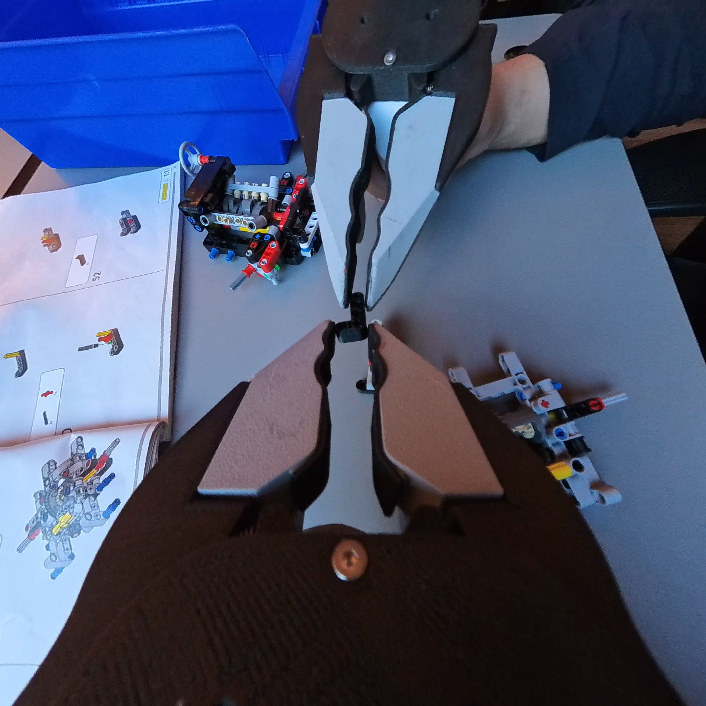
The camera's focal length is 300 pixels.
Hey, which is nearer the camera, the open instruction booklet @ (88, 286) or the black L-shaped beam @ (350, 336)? The black L-shaped beam.
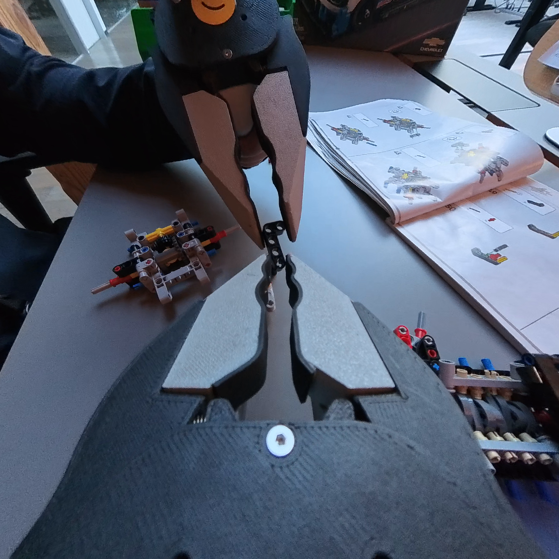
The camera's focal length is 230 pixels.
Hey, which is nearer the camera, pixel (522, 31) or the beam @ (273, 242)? The beam @ (273, 242).
